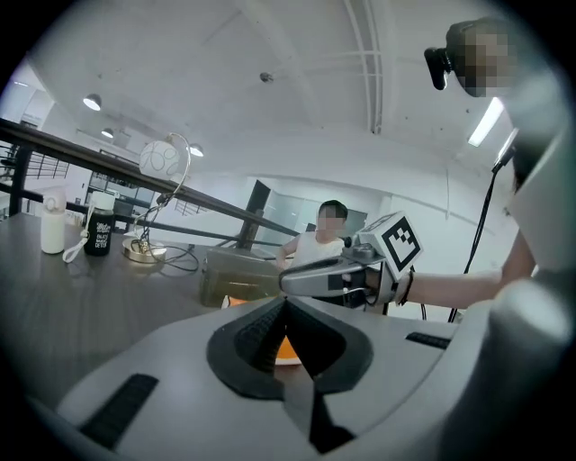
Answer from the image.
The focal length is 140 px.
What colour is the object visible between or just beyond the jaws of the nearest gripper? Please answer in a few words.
Orange and white.
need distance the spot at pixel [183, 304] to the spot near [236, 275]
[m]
about 0.14 m
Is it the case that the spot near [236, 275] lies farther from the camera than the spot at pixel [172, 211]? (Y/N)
N
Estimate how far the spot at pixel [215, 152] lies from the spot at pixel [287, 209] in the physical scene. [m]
about 3.34 m
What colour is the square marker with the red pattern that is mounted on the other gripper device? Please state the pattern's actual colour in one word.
Black
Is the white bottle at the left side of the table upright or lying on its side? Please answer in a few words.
It is upright.
